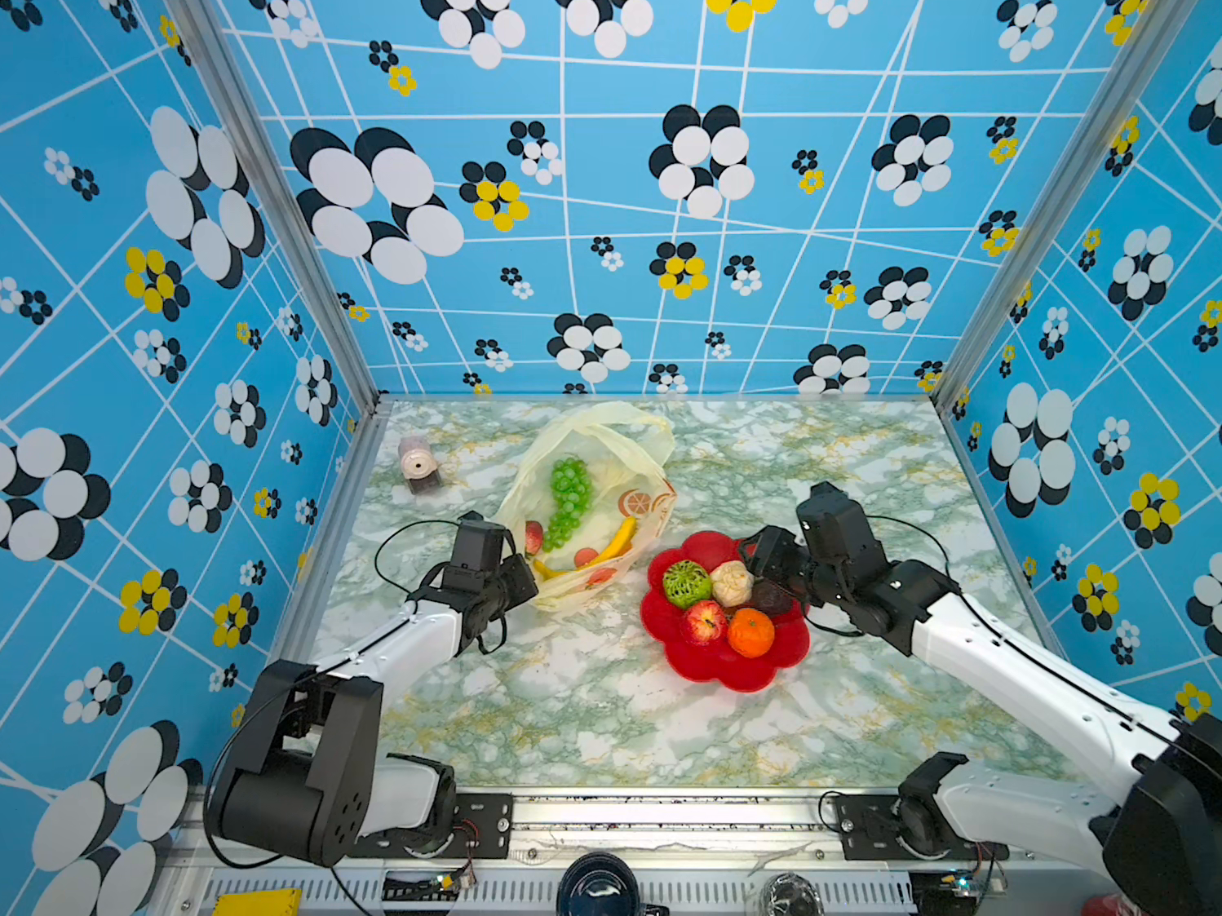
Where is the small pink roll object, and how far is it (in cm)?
(417, 458), 102.2 cm
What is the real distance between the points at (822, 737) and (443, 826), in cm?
49.9
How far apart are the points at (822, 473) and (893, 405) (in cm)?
24.9
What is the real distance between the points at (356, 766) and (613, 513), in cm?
65.4
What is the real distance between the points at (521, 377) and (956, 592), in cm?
89.9
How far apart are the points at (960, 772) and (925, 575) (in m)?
0.240
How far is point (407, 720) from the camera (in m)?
0.839
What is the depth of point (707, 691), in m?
0.854
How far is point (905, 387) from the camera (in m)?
1.251
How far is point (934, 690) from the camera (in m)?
0.861
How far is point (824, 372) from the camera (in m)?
1.224
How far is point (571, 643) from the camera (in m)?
0.908
